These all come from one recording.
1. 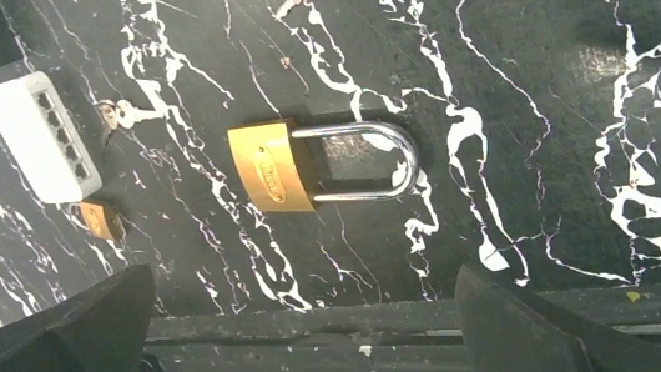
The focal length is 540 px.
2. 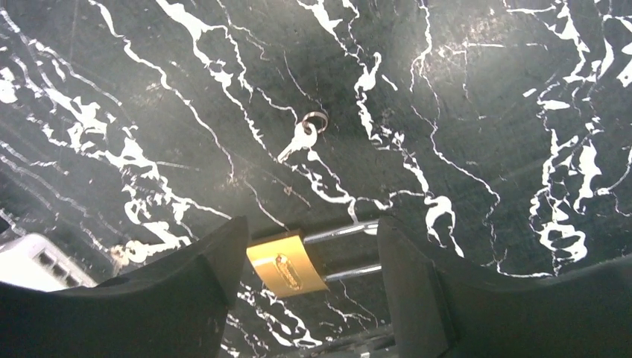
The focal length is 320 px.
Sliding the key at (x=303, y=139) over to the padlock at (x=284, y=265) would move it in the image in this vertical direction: down.
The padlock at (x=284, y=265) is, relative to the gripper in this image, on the left.
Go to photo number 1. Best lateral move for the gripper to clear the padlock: right.
